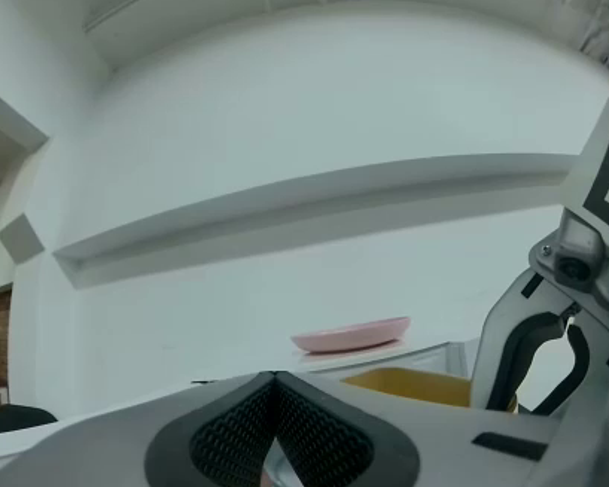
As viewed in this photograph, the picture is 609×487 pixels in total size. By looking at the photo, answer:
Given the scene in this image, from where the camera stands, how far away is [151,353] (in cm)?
65.6

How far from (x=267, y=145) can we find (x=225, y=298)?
538 millimetres

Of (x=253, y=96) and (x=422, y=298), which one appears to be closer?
(x=422, y=298)

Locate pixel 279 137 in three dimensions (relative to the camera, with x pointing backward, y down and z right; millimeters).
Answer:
(-723, -359, -79)

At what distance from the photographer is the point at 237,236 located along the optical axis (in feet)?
2.583

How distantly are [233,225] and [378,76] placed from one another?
2.799ft

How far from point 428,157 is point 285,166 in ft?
1.473

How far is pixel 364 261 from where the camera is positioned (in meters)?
0.727

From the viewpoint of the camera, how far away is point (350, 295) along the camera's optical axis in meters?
0.692

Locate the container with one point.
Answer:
(417,387)

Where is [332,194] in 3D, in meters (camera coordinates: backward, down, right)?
(-0.778, -0.171, 0.099)

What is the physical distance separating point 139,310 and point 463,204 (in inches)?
51.60

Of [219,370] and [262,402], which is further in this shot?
[219,370]

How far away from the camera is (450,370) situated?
10.32 inches

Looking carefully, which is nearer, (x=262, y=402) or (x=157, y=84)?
(x=262, y=402)

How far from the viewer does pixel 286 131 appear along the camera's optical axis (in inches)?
28.72

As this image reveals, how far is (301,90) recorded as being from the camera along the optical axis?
0.810 meters

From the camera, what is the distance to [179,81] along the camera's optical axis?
963 millimetres
